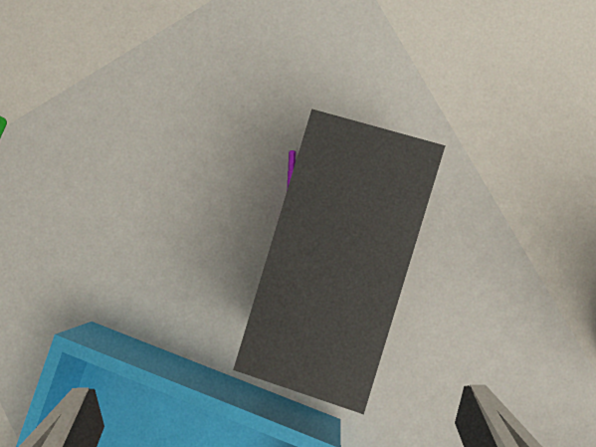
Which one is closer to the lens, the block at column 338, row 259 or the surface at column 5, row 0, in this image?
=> the block at column 338, row 259
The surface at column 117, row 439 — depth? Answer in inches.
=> about 10.2 inches
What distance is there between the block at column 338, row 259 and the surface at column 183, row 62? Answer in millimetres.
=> about 155 millimetres
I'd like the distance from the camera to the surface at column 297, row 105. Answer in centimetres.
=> about 25.7 centimetres
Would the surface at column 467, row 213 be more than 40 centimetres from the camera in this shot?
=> no
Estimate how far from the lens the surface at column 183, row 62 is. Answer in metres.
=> about 0.263 metres
